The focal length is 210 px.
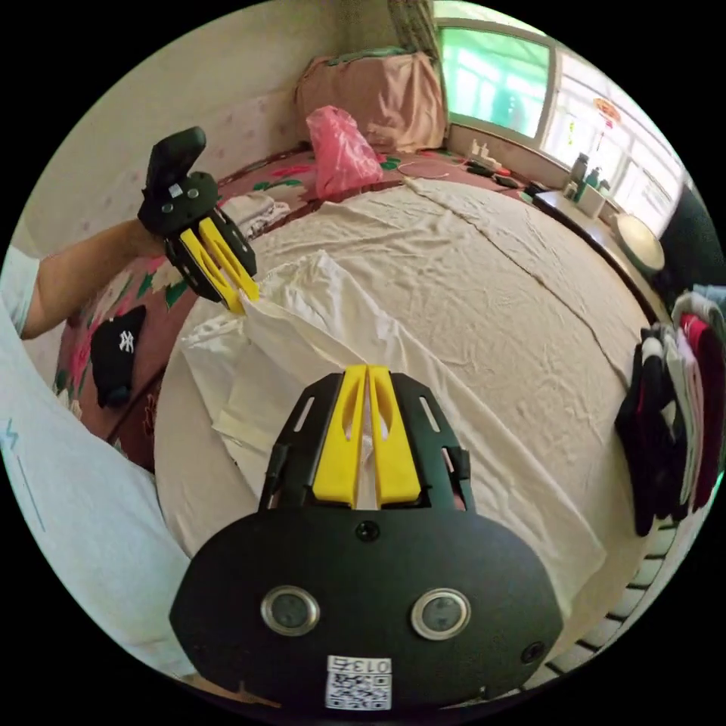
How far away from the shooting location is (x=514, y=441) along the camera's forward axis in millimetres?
197

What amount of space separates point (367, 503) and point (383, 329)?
0.645 feet

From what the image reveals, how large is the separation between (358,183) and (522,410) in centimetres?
73.1

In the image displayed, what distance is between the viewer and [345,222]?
355 millimetres

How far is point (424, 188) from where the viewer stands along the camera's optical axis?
1.357ft

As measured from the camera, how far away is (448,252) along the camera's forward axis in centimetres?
31.1

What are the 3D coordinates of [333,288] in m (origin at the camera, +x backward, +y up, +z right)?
(-0.285, 0.116, -0.044)

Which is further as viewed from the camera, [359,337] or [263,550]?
[359,337]

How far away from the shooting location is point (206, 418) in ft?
0.749

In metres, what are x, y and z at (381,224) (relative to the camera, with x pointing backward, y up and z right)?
(-0.346, 0.274, 0.031)

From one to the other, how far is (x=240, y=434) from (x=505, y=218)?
26.42 inches

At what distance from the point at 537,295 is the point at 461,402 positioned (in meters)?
0.250

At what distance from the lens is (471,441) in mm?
203

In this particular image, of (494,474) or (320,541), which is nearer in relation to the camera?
(320,541)

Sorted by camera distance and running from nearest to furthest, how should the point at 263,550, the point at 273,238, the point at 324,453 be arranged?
the point at 263,550
the point at 324,453
the point at 273,238

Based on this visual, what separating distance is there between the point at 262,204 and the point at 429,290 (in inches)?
19.12

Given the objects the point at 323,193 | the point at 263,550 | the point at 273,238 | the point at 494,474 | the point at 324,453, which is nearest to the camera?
the point at 263,550

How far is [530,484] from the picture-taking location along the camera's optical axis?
0.177 metres

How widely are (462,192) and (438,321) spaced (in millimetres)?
474

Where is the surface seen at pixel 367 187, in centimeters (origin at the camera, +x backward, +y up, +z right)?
(-42.7, 47.1, 0.8)

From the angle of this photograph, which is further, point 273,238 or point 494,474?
point 273,238

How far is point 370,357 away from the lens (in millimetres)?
248

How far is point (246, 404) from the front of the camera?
0.763ft
